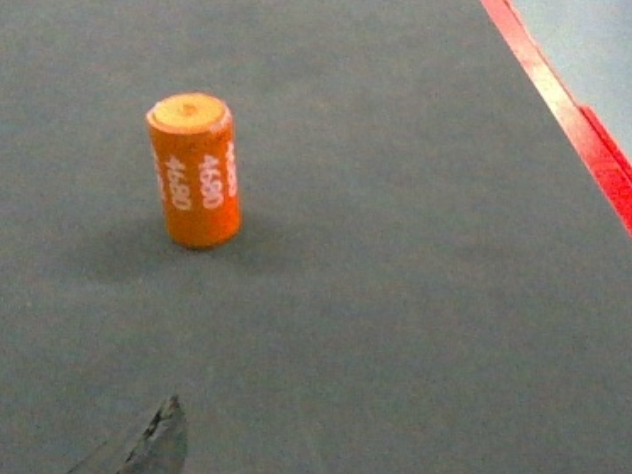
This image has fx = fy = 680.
The orange battery — real length (meters)? Number only.
0.09
need width of the orange battery
Use meters. Number only.
0.04
What's the camera's distance to the orange battery (meters)? Number only.
0.35
